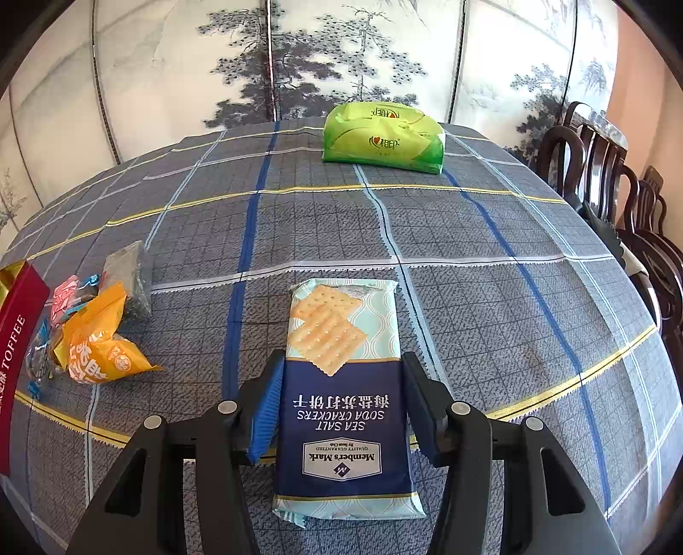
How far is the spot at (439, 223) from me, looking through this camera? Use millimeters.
203 millimeters
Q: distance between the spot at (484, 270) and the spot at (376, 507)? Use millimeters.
164 millimeters
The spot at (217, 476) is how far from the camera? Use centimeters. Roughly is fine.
5 centimeters
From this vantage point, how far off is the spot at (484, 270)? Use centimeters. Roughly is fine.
17 centimeters
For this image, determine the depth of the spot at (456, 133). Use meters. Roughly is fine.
0.40 meters
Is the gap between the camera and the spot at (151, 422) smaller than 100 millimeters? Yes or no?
Yes
